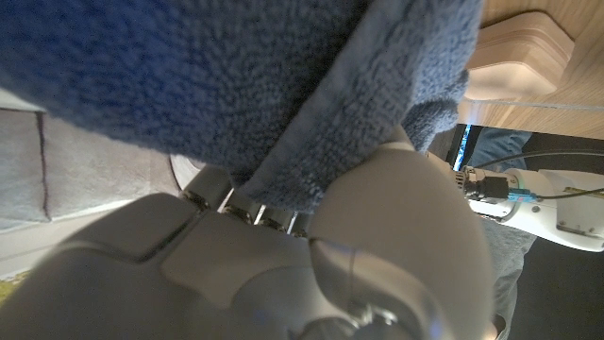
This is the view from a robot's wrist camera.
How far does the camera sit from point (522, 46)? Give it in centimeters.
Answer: That's 21.4 cm.
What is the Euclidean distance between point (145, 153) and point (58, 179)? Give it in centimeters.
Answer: About 11.9 cm.
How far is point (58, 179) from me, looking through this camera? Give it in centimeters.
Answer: Approximately 31.2 cm.
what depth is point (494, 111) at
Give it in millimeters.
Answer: That's 503 mm.
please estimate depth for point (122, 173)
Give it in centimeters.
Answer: 38.0 cm, roughly.
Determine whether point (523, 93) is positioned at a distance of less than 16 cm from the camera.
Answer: no
